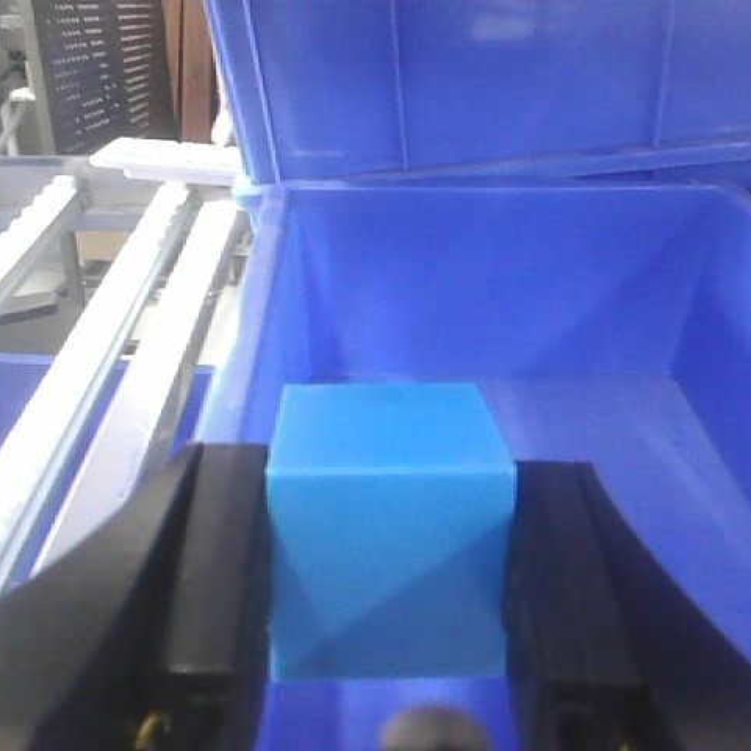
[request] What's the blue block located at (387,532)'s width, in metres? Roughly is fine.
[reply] 0.03 metres or so.
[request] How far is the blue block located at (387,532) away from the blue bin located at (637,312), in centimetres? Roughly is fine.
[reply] Straight line: 56 centimetres.
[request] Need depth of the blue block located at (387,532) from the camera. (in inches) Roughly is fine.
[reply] I'd estimate 4 inches.
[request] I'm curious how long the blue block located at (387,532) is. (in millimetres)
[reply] That's around 46 millimetres.
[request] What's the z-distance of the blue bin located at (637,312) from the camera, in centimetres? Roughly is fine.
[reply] The camera is 62 centimetres from the blue bin located at (637,312).
